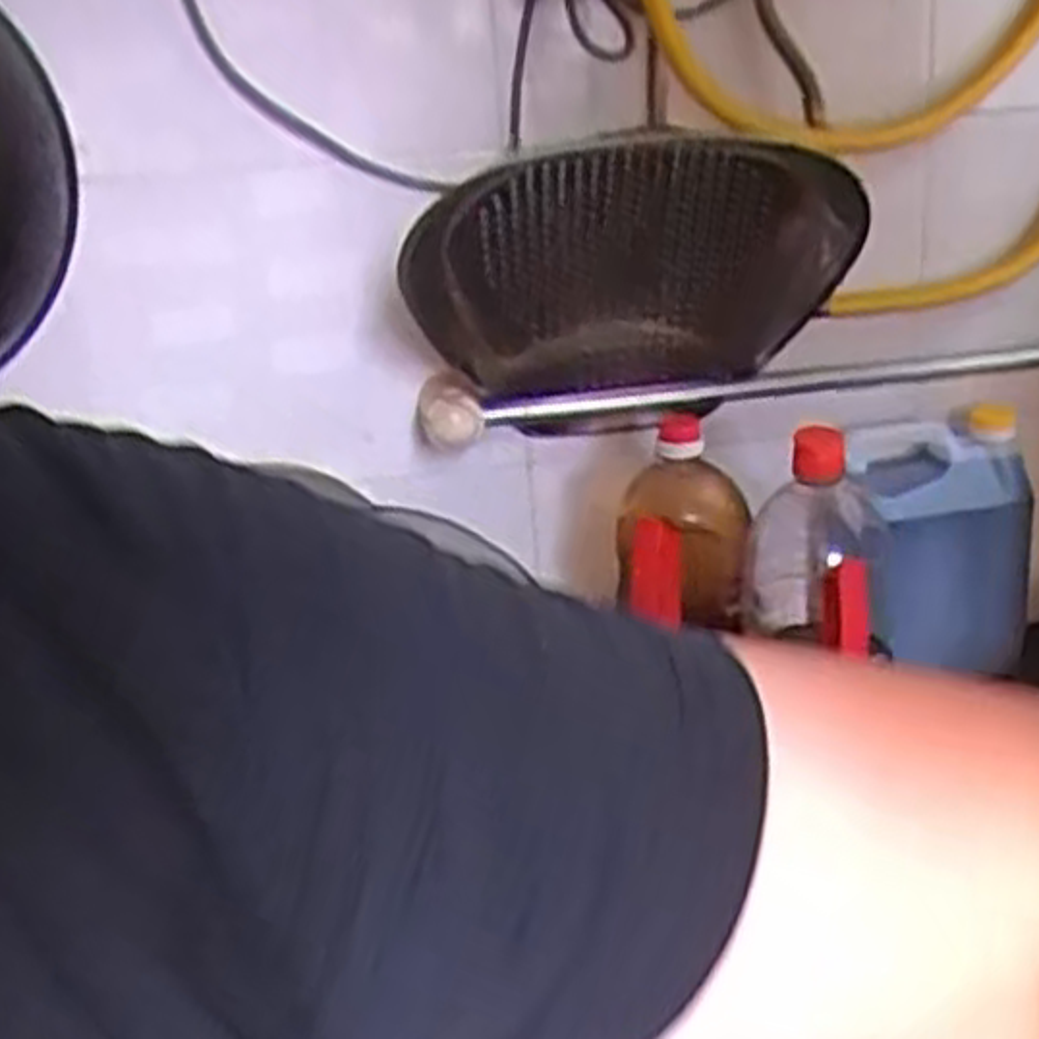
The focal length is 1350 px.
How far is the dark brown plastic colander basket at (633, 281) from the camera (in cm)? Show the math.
Edges: (395, 272), (868, 232)
True size ~ 33.2 cm
Size in pixels = sqrt((868 - 395)**2 + (272 - 232)**2) = 475 px
Depth = focal length * true size / size in pixels = 1350 * 33.2 / 475 = 94.4 cm
